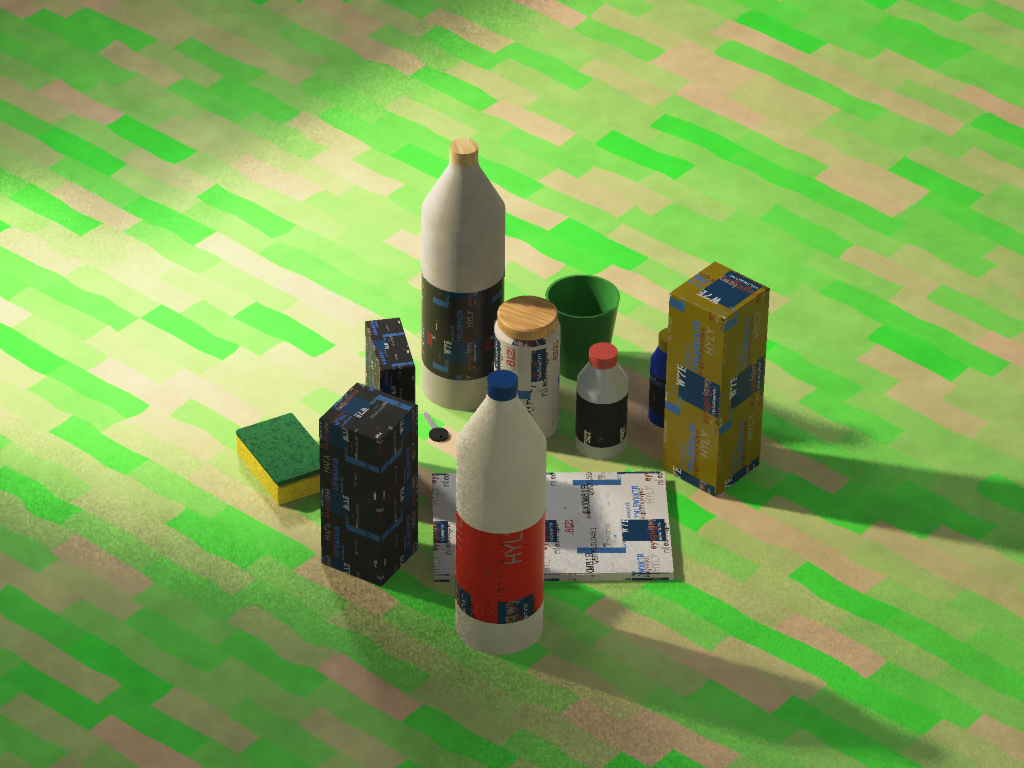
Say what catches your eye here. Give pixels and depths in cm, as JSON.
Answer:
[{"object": "cup", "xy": [582, 317], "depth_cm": 463.0}, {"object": "bottle", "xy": [461, 280], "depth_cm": 454.7}]

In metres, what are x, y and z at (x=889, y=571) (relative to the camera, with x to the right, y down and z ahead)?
(0.386, 0.192, 4.443)

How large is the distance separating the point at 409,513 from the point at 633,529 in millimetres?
238

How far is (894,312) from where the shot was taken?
15.756 ft

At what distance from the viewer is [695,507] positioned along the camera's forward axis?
4523mm

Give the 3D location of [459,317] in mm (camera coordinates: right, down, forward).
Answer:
(-55, -70, 4576)

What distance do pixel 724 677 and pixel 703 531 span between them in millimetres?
230

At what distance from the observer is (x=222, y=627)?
4359 millimetres

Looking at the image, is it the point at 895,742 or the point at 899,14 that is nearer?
the point at 895,742

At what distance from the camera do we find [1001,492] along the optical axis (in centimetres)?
454.9

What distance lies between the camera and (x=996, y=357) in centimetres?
473.8

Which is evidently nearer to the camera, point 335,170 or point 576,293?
point 576,293

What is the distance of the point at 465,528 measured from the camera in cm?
425.5

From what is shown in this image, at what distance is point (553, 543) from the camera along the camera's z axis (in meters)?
4.46

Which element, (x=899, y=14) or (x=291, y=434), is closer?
(x=291, y=434)

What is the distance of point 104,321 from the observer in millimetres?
4771

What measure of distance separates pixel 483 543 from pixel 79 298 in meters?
0.76

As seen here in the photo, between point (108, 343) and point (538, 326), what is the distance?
20.39 inches
